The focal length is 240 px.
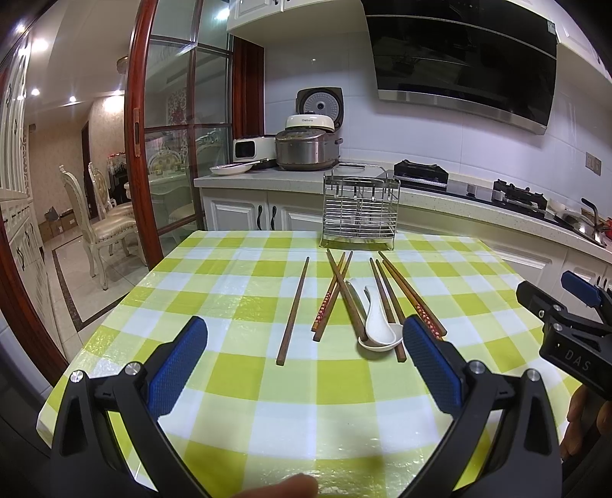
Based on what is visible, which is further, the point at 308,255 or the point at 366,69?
the point at 366,69

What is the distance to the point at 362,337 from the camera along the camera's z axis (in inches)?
9.93

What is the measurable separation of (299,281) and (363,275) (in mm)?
112

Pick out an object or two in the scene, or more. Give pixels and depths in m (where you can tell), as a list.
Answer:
- glass sliding door (172,134)
- white ceramic spoon (377,321): 0.270 m
- green checked tablecloth (267,383): 0.212 m
- rice cooker (308,147): 0.914 m
- empty wire utensil rack (359,207)

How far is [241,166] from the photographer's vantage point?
0.946 m

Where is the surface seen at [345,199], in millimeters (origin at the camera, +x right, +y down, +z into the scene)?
(77, -101, 443)

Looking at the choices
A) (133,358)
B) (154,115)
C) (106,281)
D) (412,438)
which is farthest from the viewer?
(106,281)

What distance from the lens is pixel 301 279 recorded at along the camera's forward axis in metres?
0.393

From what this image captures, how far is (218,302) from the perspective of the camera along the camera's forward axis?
333 mm

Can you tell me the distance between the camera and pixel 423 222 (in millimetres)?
634

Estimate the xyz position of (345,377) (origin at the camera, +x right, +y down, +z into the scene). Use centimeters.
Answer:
(4.2, 13.0, 21.7)

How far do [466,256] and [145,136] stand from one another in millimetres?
1252

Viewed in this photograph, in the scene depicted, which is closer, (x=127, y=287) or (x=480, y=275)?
(x=480, y=275)

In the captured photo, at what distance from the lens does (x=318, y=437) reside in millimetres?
158

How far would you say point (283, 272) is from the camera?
0.411 metres

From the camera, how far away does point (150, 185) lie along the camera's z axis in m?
0.889

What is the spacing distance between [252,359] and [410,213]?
0.591m

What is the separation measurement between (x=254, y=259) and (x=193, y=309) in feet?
0.560
